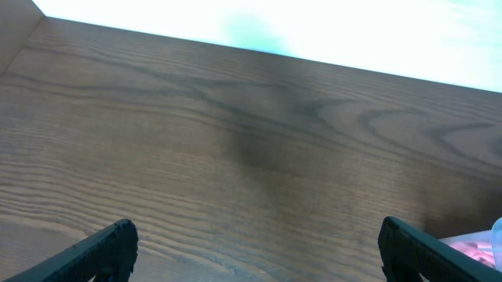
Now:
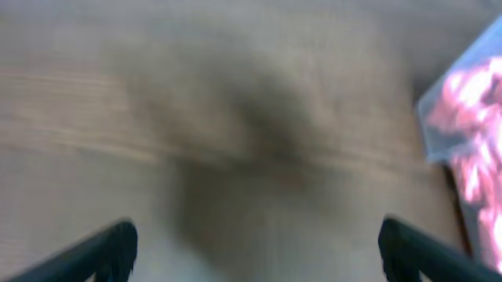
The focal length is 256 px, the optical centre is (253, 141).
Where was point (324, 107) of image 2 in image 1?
[350, 241]
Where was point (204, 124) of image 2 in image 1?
[261, 247]
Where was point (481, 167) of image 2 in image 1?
out of view
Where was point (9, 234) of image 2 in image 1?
out of view
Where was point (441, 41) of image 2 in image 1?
[453, 185]
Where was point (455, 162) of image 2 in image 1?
out of view
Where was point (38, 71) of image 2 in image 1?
[147, 190]
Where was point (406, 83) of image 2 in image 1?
[418, 223]
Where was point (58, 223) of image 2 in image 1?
out of view
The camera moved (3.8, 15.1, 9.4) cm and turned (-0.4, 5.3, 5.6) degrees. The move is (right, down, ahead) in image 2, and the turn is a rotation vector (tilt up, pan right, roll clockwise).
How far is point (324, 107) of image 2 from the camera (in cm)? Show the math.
In image 1: (350, 241)
Lens distortion: small
With the camera's turn undone = (350, 241) rotated by (0.4, -5.3, -5.6) degrees = (332, 227)
Parallax in y = 227 - 107 = 120 px
Pixels from centre = 227 - 141 = 86 px
Depth = (focal length * move down - pixels from centre * move ahead) / parallax = (256 * 15.1 - 86 * 9.4) / 120 = (3865.6 - 808.4) / 120 = 3057.2 / 120 = 25.5 cm
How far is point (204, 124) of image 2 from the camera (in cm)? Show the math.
In image 1: (261, 247)
Lens distortion: small
With the camera's turn undone = (261, 247) rotated by (0.4, -5.3, -5.6) degrees = (248, 245)
Parallax in y = 245 - 124 = 121 px
Pixels from centre = 245 - 141 = 104 px
Depth = (focal length * move down - pixels from centre * move ahead) / parallax = (256 * 15.1 - 104 * 9.4) / 121 = (3865.6 - 977.6) / 121 = 2888 / 121 = 23.9 cm
